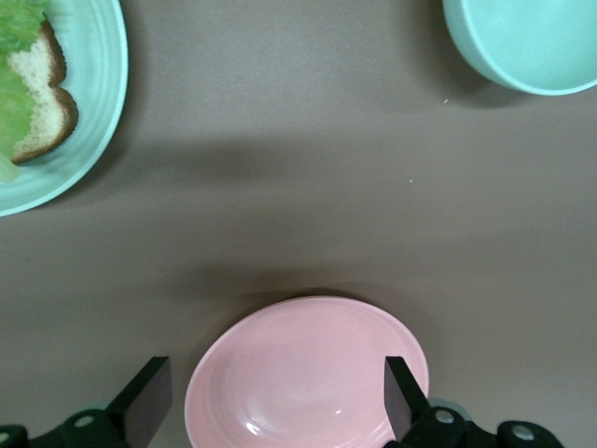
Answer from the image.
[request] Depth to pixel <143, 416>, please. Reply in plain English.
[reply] The depth is 124 mm.
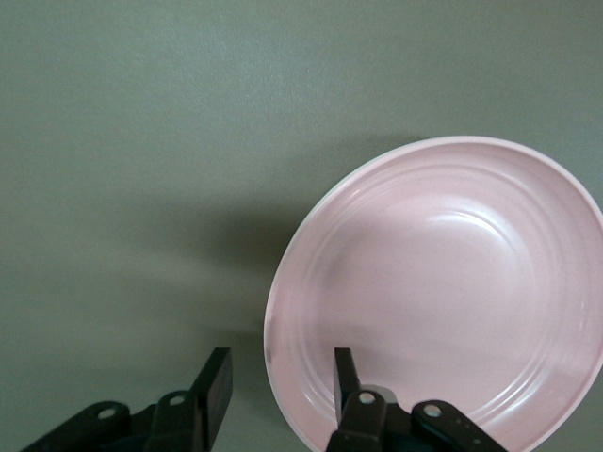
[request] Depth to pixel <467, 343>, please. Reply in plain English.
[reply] The depth is 224 mm.
